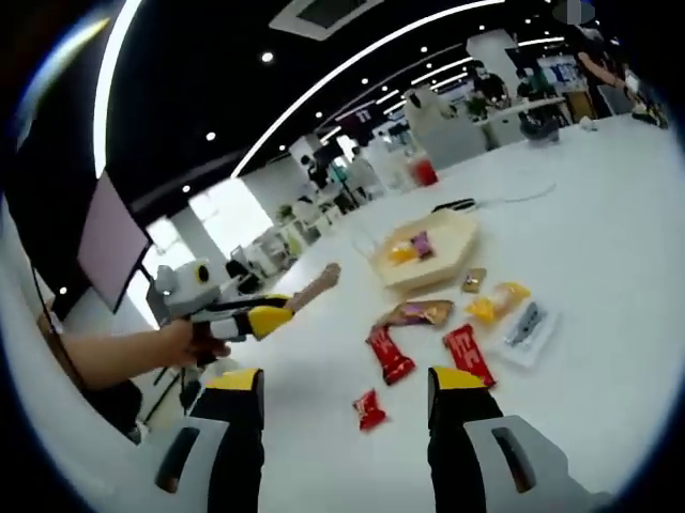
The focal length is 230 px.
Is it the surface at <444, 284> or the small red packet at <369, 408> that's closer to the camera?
The small red packet at <369, 408>
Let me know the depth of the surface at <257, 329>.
About 22.5 centimetres
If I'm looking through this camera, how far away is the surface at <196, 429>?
About 4.9 centimetres
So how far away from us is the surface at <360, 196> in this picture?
About 415.0 centimetres
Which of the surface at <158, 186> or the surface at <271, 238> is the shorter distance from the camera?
The surface at <158, 186>
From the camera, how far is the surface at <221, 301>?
About 27.4 centimetres
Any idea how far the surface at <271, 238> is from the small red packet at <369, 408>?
About 459.1 centimetres
